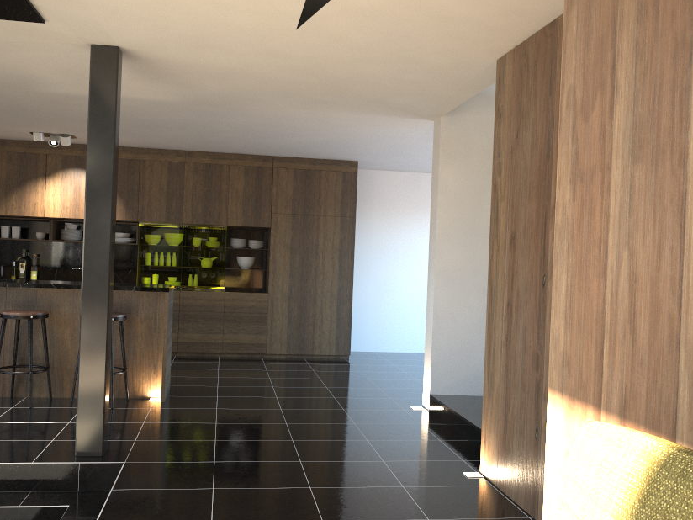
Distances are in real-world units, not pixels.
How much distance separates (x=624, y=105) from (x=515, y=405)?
2902 mm

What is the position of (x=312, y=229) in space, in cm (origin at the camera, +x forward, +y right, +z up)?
(1002, -46, 41)

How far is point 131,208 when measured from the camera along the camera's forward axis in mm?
9641

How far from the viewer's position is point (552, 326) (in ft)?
6.67

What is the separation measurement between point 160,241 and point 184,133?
2.21m

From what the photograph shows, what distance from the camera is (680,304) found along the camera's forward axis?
4.82ft

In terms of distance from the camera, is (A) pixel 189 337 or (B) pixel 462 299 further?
(A) pixel 189 337

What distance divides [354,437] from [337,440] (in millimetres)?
162

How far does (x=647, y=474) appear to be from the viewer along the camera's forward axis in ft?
3.69

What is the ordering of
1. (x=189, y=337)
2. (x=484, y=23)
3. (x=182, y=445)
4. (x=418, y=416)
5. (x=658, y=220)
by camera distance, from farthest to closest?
(x=189, y=337) → (x=418, y=416) → (x=182, y=445) → (x=484, y=23) → (x=658, y=220)

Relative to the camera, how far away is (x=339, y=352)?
10093mm

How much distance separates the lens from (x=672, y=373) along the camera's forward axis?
1488 millimetres

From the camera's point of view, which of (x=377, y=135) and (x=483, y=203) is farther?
(x=377, y=135)

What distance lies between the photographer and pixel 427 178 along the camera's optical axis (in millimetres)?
11181

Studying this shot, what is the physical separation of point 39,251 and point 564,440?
9.57m

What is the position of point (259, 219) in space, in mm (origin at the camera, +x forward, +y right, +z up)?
(9902, -1156, 541)

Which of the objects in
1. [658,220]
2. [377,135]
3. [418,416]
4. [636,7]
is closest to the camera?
[658,220]

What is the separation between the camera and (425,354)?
7.00 metres

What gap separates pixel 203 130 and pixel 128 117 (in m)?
0.87

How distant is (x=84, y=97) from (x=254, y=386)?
3272 mm

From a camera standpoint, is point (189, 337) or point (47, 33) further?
point (189, 337)

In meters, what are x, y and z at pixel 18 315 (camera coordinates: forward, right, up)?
(6.27, -2.76, -0.46)

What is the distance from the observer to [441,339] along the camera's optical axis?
683 centimetres
